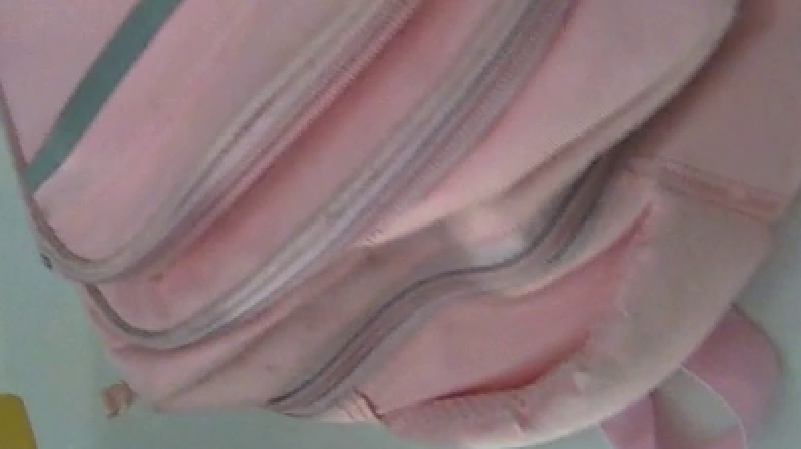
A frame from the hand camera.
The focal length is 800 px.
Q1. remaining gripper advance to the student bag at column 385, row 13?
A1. 11.6 cm

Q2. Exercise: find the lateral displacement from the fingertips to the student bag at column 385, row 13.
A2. left 1.1 cm

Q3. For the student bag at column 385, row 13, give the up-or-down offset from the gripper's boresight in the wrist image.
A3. up 1.7 cm

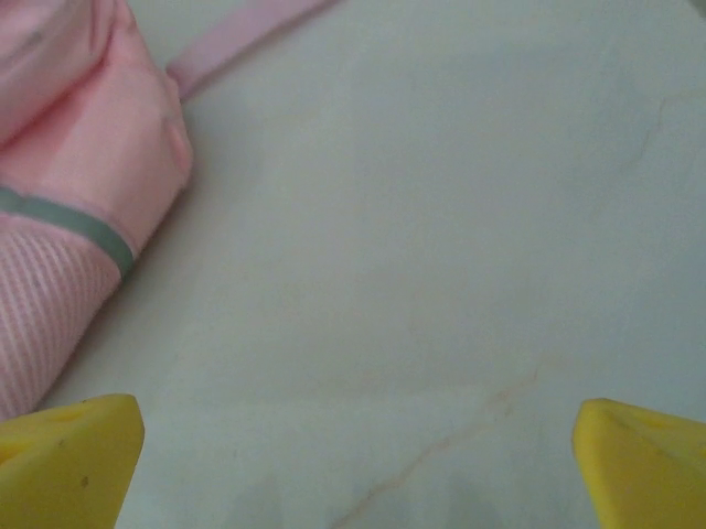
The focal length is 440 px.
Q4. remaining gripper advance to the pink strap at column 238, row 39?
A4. 25.9 cm

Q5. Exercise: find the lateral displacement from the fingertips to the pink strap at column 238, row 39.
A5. left 8.0 cm

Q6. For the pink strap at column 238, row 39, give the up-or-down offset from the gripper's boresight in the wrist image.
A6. up 7.8 cm

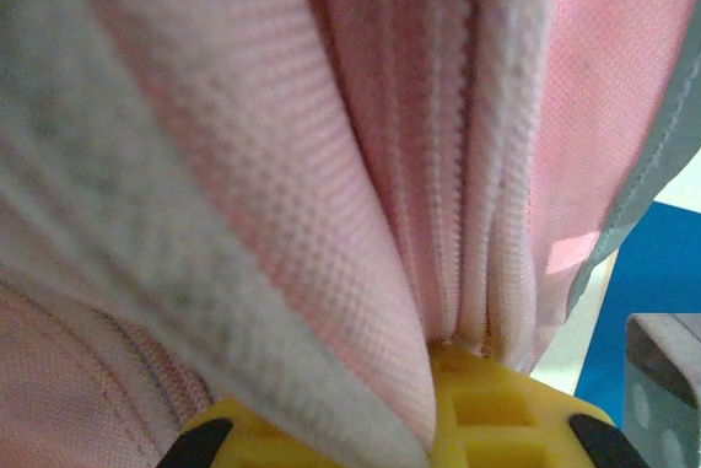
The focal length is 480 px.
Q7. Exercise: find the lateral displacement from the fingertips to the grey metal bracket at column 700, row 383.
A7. right 5.9 cm

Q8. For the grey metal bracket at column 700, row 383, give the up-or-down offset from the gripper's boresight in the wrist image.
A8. down 0.4 cm

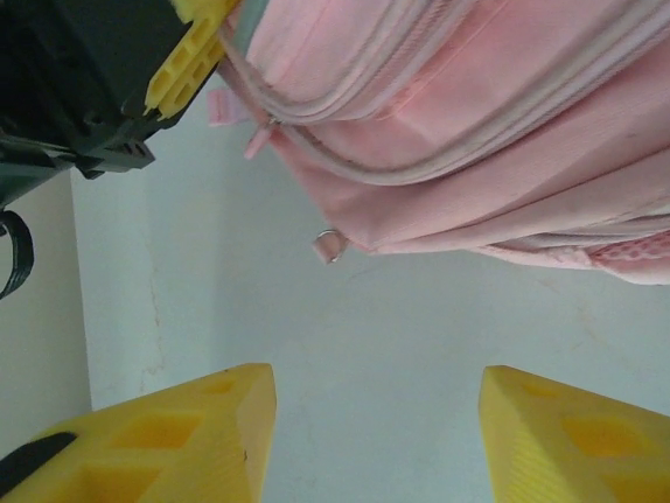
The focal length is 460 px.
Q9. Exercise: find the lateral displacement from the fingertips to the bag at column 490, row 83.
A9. right 2.6 cm

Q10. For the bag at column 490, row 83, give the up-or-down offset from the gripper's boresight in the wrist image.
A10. up 5.4 cm

